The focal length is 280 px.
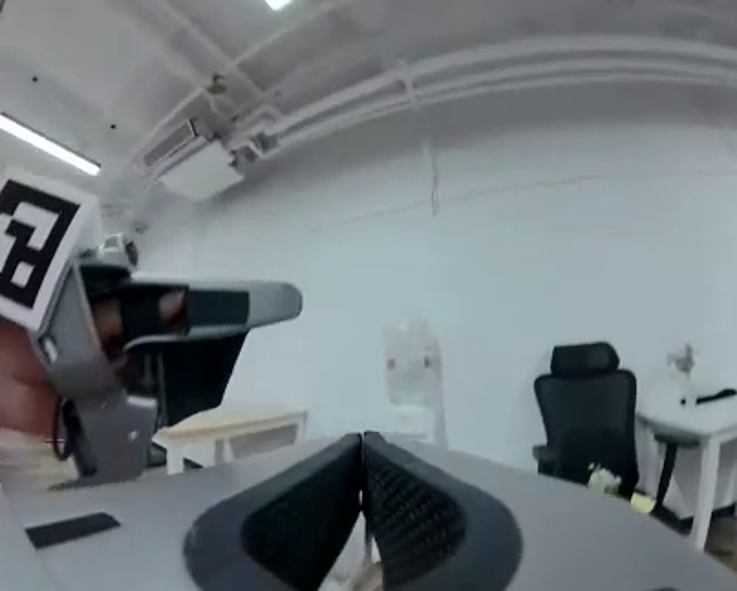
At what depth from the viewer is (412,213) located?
5.981ft

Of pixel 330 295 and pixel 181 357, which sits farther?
pixel 330 295

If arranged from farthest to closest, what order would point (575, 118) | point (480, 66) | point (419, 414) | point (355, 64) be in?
point (355, 64) → point (575, 118) → point (480, 66) → point (419, 414)

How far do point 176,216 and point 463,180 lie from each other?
356.6 centimetres

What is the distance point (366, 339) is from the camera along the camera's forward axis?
172.3 centimetres

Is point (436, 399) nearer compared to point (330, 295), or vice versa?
point (436, 399)

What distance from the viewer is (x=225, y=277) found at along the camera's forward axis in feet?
7.993

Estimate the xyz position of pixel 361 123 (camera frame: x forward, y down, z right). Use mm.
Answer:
(2256, -1543, -63)

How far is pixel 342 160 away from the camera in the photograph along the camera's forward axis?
7.260 ft

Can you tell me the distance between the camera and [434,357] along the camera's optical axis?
57.14 inches

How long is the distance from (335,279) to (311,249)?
34.9 centimetres

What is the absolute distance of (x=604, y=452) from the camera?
915 mm

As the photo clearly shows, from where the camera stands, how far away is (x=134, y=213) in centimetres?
322.6

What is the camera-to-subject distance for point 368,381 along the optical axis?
5.420ft

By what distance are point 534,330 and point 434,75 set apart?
5.445 ft

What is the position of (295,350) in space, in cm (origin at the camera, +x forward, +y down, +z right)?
(191.0, 39.1, -52.0)

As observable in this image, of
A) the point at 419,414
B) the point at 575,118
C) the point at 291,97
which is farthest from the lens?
the point at 291,97

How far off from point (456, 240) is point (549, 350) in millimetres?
833

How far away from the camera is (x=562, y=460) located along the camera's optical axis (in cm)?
99.0

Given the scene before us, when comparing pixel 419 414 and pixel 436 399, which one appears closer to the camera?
pixel 419 414

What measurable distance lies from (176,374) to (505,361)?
1537mm

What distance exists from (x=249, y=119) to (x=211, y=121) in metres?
0.503

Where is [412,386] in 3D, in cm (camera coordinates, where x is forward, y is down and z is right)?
(136.4, 46.7, 22.5)
